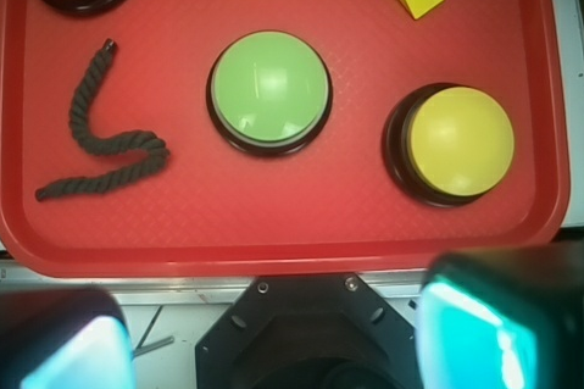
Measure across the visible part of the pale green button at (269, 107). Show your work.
Physical size ≈ 8.5 cm
Opposite edges: (269, 32), (269, 155)
Size in the image = 155 − 32 = 123 px
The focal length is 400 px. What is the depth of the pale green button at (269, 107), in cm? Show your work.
Depth = focal length × physical size / size in the image = 400 × 8.5 / 123 = 27.6 cm
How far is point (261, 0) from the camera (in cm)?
30.3
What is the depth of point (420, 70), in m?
0.303
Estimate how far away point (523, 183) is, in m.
0.301
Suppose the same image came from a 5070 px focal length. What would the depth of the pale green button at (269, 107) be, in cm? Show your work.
Depth = focal length × physical size / size in the image = 5070 × 8.5 / 123 = 350.4 cm
